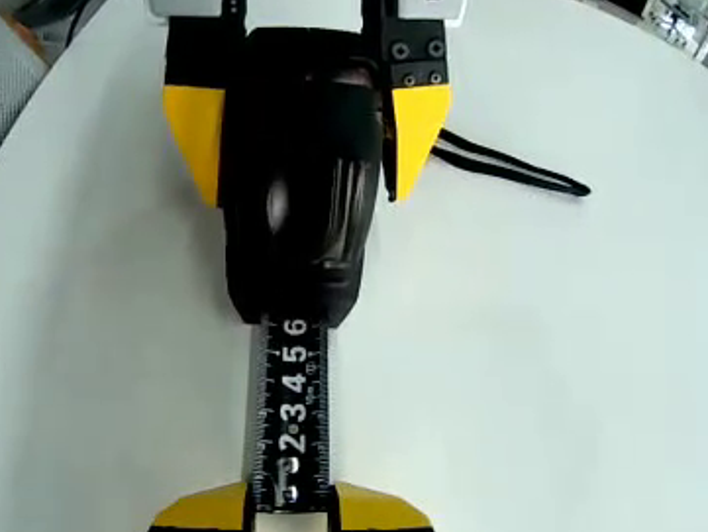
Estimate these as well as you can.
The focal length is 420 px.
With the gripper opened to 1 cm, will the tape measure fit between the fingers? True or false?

false

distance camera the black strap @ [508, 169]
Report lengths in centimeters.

18.4

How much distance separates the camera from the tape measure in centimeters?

11.5

